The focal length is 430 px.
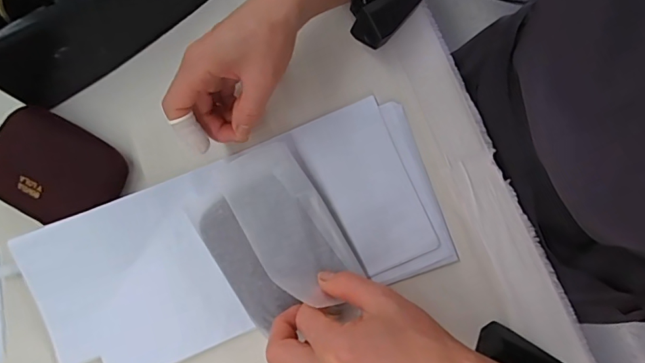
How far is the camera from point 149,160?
36.7 centimetres

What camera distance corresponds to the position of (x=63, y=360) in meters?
0.336

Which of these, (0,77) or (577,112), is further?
(0,77)

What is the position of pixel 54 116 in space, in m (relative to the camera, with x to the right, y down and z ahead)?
(-0.227, -0.055, 0.355)

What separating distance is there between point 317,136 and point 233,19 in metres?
0.120

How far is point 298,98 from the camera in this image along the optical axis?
38.4cm

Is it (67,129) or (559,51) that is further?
(67,129)

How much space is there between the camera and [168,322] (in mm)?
346

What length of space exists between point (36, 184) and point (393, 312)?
0.965 ft

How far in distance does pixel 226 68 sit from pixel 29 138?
18.4 cm

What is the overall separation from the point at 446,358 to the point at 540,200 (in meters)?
0.211

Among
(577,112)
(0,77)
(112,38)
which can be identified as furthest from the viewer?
(112,38)

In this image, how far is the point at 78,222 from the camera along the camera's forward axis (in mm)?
336

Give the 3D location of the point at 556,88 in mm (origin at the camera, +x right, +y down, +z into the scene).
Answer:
(149, -59, 272)

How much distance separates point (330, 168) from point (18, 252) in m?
0.255

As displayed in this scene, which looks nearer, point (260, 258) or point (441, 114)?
point (260, 258)

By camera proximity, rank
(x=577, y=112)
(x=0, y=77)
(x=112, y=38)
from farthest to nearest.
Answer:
(x=112, y=38) > (x=0, y=77) > (x=577, y=112)

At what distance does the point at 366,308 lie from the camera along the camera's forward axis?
282 millimetres

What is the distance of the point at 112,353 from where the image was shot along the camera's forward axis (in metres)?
0.339

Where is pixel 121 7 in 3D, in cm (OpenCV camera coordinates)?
(-16.0, -13.9, 33.3)

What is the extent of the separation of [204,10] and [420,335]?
33.2cm

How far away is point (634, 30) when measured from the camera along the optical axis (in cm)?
22.4

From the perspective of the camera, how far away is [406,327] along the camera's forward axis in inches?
10.43
